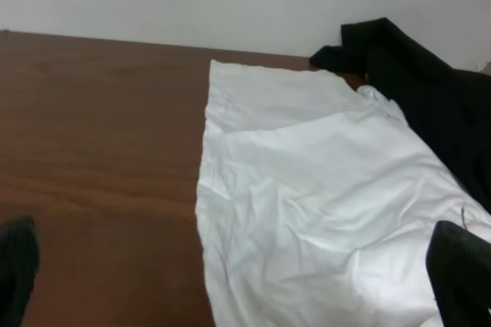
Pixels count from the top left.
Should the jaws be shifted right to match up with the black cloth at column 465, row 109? yes
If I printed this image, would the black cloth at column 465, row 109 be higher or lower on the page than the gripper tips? higher
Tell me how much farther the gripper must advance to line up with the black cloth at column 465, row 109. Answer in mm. 315 mm
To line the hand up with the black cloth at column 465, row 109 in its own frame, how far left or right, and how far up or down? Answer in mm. right 249 mm / down 109 mm
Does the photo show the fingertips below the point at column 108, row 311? no
